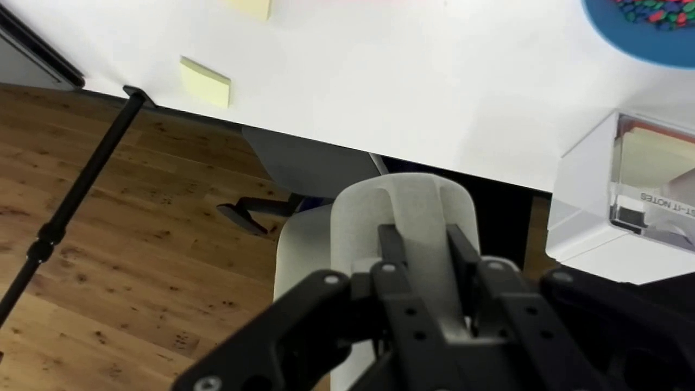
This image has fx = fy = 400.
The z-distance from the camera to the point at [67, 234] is 250 cm.
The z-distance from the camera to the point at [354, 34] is 44 cm.
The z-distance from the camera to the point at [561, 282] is 12 cm.
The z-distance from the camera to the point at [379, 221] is 17 cm.
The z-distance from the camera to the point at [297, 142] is 136 cm.
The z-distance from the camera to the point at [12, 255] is 251 cm.
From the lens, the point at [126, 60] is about 68 cm away.
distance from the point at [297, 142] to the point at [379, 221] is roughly 122 cm
